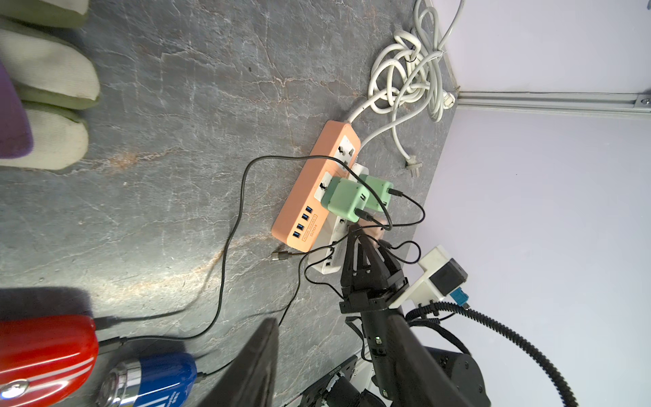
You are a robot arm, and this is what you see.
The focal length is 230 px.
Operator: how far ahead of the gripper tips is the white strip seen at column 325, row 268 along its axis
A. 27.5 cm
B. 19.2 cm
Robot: B
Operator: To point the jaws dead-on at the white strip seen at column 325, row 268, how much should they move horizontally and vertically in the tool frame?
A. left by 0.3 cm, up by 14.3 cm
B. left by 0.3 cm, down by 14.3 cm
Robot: B
